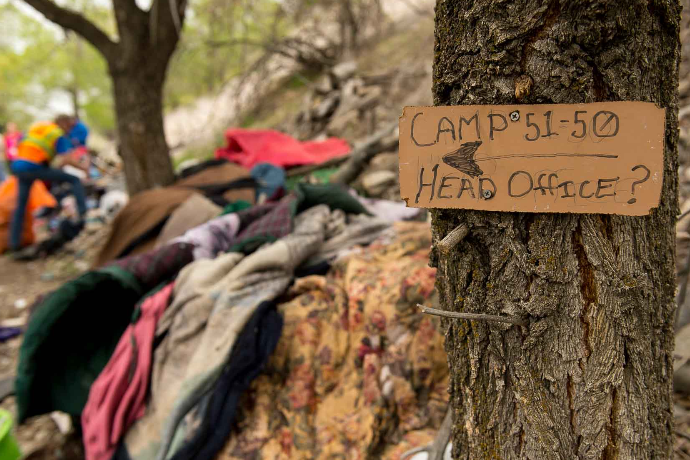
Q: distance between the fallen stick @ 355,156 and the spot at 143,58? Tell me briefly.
About 1.44 m apart.

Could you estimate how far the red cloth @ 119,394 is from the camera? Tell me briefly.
Maybe 1.50 m.

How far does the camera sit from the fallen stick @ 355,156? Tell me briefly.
Close to 2.67 m.

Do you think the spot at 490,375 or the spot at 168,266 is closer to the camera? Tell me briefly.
The spot at 490,375, it seems.

